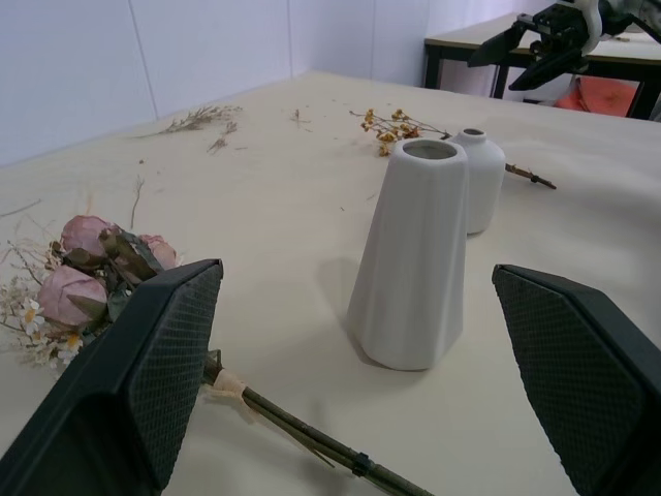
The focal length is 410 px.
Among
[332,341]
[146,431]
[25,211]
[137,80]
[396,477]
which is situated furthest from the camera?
[137,80]

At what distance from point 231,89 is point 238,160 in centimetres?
32.4

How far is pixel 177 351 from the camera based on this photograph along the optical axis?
0.073 m

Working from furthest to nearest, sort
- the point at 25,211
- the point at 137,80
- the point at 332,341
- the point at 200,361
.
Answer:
the point at 137,80, the point at 25,211, the point at 332,341, the point at 200,361

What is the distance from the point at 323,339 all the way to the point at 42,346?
178mm

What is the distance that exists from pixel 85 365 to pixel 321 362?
224mm

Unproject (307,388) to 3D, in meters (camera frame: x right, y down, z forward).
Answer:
(-0.014, 0.088, 0.257)

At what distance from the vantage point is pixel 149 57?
66.4 centimetres

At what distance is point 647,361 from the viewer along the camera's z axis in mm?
61

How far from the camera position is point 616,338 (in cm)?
6.5

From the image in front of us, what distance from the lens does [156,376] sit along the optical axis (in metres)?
0.066

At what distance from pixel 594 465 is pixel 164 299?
3.06 inches

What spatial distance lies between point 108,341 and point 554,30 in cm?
49.7

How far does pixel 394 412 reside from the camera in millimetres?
242

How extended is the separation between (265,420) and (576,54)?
1.460 feet

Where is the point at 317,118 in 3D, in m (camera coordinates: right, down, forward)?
(-0.022, -0.231, 0.718)

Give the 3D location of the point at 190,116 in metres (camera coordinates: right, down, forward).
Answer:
(-0.240, -0.229, 0.700)

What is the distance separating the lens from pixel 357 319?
0.270m

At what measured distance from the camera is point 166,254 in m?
0.277

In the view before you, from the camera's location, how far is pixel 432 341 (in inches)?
9.94

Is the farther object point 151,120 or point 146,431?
point 151,120

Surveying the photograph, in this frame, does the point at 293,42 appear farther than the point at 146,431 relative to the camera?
Yes

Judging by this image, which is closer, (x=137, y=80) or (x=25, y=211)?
(x=25, y=211)
